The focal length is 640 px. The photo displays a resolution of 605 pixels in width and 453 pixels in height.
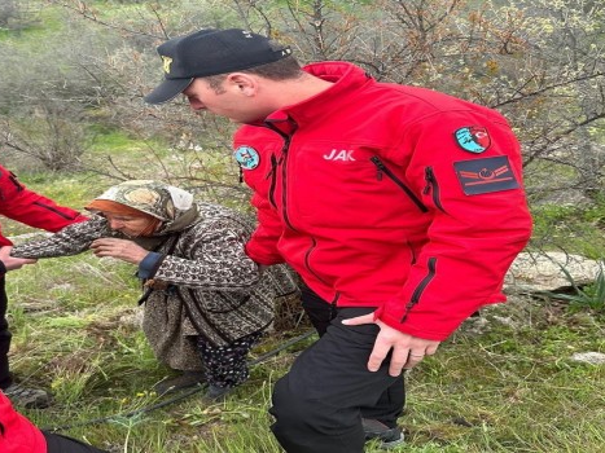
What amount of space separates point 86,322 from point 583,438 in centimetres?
292

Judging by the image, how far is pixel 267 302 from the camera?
298 cm

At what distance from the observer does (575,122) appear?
3.64m

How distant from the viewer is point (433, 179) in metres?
1.75

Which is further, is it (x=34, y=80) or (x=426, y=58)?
(x=34, y=80)

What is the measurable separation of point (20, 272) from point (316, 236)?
422 cm

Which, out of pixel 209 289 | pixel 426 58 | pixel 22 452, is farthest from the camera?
pixel 426 58

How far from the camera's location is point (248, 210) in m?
4.19

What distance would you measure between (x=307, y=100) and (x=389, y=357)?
0.81m

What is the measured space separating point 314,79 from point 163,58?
0.55 metres

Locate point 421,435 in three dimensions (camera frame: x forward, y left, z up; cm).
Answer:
(280, -51, -90)

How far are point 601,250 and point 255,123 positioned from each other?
3.73 m

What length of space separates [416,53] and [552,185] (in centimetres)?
119

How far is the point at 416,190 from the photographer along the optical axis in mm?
1864

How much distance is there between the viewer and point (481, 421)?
9.44 ft

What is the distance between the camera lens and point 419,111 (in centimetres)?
179

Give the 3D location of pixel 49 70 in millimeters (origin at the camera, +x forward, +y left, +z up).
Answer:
(13364, 5414, 3350)

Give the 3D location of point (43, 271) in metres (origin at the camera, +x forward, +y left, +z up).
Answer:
(5.38, 2.24, -0.39)

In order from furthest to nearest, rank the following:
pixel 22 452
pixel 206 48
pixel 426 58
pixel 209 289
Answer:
pixel 426 58, pixel 209 289, pixel 206 48, pixel 22 452

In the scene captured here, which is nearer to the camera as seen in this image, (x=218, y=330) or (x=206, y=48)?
(x=206, y=48)

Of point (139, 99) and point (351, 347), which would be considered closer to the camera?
point (351, 347)

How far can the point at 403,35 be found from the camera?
151 inches

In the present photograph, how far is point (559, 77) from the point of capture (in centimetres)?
367
